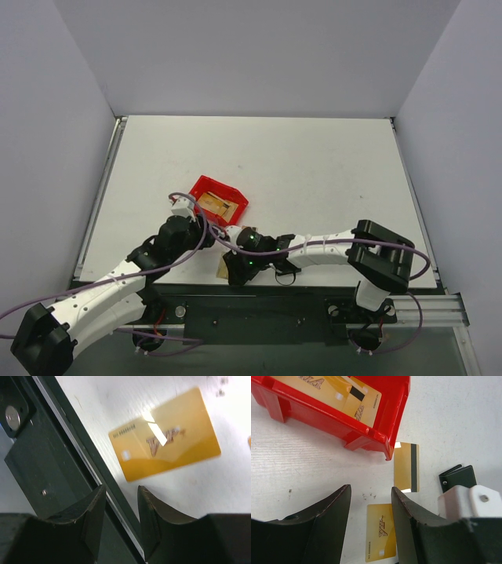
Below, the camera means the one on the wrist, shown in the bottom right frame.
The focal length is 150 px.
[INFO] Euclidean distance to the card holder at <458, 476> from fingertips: 0.220 m
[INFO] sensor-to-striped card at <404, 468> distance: 0.262 m
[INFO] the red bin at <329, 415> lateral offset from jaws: left: 0.035 m
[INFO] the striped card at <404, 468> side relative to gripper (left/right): right
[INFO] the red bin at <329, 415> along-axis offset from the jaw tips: 0.039 m
